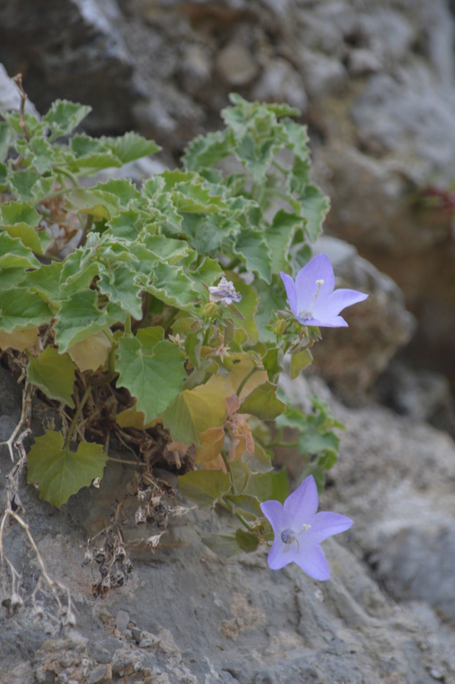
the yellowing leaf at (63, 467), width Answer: 3.2 centimetres
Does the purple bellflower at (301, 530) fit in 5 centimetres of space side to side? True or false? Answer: true
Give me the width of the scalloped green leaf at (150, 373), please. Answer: 2.8 centimetres
